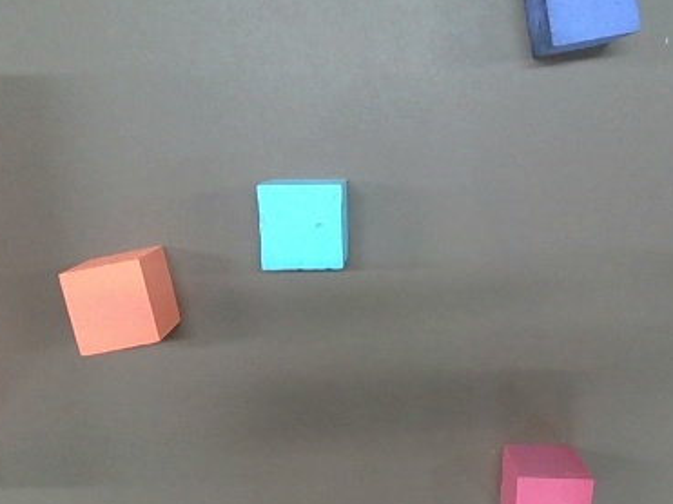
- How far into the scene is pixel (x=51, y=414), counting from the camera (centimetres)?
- 58.5cm
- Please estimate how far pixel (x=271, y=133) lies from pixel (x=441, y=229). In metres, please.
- 0.150m
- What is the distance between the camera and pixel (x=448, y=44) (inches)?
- 20.6in
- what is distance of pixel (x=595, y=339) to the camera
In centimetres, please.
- 55.4cm
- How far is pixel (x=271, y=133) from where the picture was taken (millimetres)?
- 541mm
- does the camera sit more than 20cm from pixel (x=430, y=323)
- yes
